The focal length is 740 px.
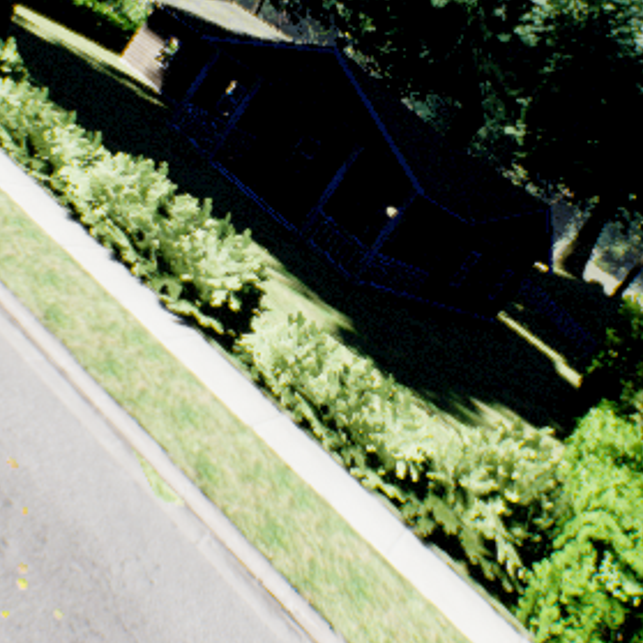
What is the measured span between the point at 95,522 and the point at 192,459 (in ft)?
5.59

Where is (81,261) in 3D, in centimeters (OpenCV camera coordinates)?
(-357, -97, 1109)

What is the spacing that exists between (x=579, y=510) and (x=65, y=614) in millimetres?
8215

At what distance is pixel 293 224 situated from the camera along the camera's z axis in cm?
2499

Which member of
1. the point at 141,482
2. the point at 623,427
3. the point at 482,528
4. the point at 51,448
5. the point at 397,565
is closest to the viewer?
the point at 51,448

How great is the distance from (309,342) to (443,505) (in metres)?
2.92

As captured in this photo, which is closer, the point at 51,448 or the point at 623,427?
the point at 51,448

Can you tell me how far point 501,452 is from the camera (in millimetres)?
11501

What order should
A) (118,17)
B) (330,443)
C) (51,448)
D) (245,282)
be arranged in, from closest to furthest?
(51,448) < (330,443) < (245,282) < (118,17)

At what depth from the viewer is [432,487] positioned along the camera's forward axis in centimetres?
1118

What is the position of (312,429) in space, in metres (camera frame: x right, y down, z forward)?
(-0.13, 1.46, 11.49)

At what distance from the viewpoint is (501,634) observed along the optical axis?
32.0 ft

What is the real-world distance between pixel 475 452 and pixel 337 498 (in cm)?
236

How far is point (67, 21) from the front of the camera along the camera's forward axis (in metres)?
34.9

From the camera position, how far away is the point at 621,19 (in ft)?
91.7

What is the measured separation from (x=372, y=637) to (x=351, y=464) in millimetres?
3439

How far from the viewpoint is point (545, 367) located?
111 feet

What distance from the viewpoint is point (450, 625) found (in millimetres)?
9129

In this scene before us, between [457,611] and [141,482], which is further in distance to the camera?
[457,611]

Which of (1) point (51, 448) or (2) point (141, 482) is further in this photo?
(2) point (141, 482)

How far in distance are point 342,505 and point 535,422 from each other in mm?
13601

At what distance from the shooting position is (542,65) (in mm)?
36687

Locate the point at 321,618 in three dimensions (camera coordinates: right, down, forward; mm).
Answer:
(8, 2642, 7680)
